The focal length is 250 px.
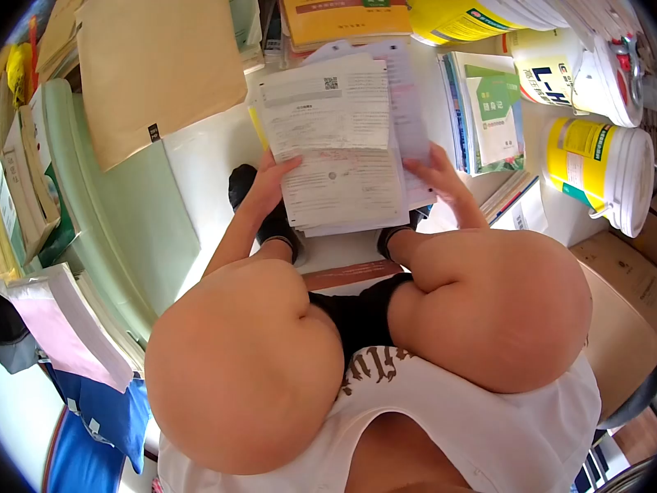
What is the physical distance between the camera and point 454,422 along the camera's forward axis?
0.497 feet

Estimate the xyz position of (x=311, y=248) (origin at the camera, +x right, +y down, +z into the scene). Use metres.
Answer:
(-0.042, 0.004, 0.619)

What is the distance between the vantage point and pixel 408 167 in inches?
16.49

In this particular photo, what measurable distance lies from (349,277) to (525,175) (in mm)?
600

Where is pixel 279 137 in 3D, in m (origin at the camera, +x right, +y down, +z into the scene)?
(-0.086, -0.191, 0.407)

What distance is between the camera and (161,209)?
0.421 m

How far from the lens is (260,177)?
1.363 ft

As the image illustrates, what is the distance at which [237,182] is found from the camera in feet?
1.702

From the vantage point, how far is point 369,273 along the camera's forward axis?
24.19 inches

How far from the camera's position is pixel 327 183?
0.452m

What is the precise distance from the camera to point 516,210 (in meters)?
0.568

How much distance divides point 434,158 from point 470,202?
9.9cm

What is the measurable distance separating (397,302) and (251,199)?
0.291 meters

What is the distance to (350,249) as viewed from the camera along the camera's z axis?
634 millimetres

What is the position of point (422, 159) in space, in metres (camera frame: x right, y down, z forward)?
(0.164, -0.152, 0.402)
